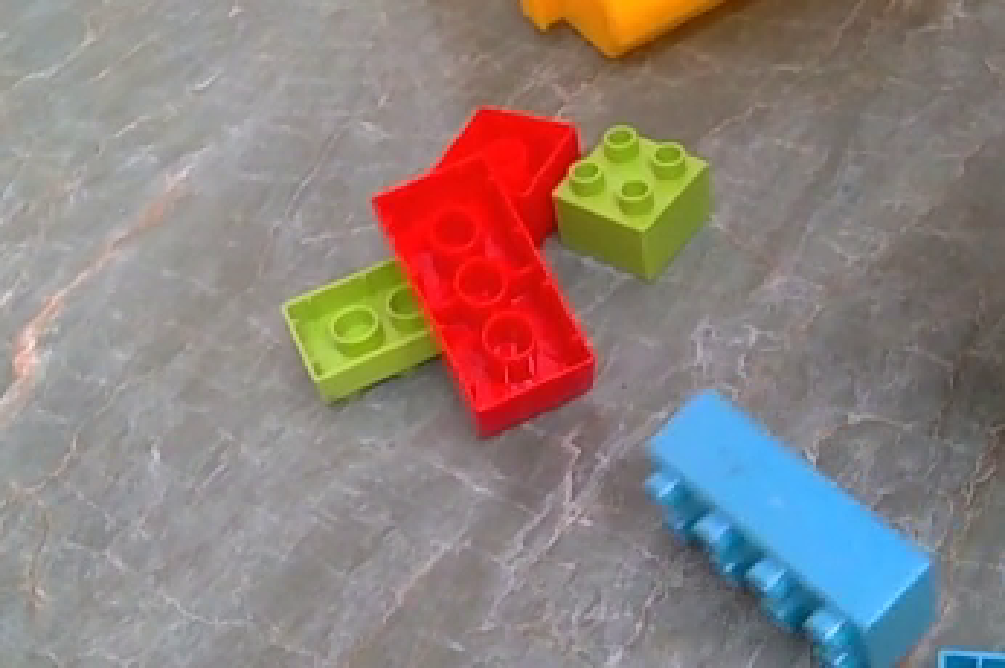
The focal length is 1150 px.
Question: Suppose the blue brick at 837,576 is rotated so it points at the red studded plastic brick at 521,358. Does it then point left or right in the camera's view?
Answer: left

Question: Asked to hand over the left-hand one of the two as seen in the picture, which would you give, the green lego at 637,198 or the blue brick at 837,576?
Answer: the green lego

